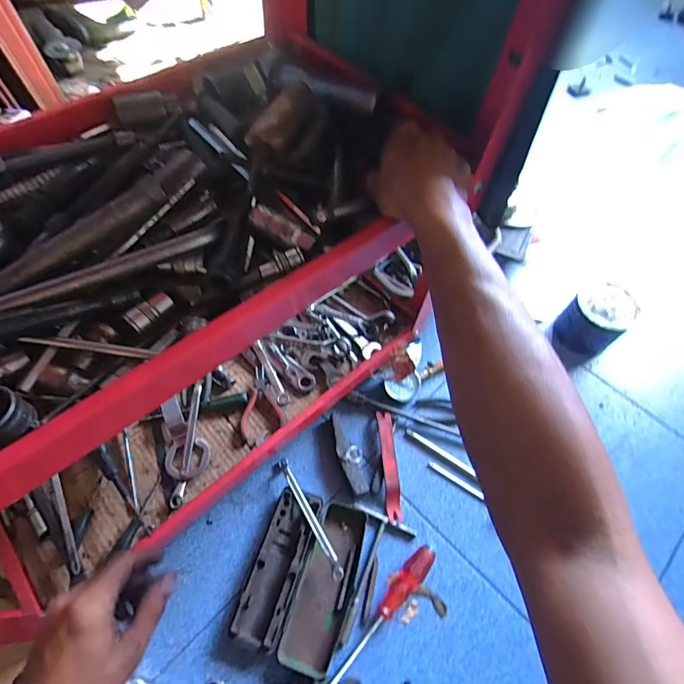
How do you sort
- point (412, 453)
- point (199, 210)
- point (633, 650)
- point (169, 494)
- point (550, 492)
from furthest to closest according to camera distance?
point (412, 453) → point (169, 494) → point (199, 210) → point (550, 492) → point (633, 650)

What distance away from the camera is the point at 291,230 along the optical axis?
34.8 centimetres

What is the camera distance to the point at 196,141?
438 millimetres

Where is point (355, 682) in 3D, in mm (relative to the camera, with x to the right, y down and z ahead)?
(17, 423, 507)

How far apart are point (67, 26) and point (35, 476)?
1546 millimetres

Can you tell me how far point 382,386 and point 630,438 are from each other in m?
0.421

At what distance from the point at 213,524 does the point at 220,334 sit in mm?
421

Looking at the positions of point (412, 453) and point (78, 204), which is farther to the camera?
point (412, 453)

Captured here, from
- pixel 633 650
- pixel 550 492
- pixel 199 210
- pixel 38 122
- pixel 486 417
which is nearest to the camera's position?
pixel 633 650

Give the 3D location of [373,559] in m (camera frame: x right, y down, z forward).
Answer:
(0.045, 0.306, 0.573)

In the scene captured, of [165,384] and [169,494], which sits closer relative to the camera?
[165,384]

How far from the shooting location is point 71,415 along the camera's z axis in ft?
0.826

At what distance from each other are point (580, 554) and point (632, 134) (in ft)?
4.718

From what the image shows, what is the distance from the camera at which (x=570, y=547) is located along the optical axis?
0.228 metres

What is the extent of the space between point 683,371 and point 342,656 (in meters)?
0.755

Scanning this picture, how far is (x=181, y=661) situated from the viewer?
0.519m

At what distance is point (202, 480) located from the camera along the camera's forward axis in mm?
565

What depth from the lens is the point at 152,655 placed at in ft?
1.715

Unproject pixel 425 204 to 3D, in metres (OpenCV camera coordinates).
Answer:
(0.063, -0.104, 0.309)

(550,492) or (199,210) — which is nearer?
(550,492)

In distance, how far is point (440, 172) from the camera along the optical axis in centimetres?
33.1

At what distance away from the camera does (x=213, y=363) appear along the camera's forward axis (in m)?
0.302

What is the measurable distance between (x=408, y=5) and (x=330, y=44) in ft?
0.408
